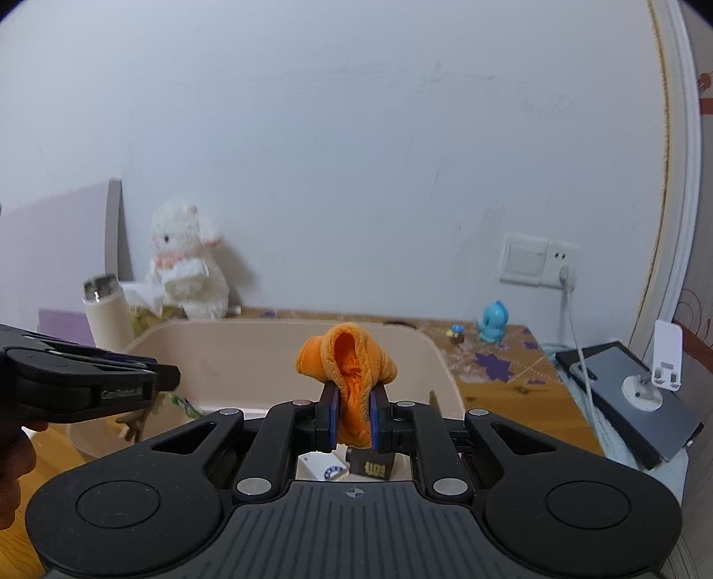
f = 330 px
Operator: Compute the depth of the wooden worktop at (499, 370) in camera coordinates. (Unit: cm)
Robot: Close to 47.0 cm.
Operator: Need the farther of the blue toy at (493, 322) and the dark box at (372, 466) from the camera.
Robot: The blue toy is further away.
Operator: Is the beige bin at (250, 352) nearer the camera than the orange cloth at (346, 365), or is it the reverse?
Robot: The orange cloth, it seems.
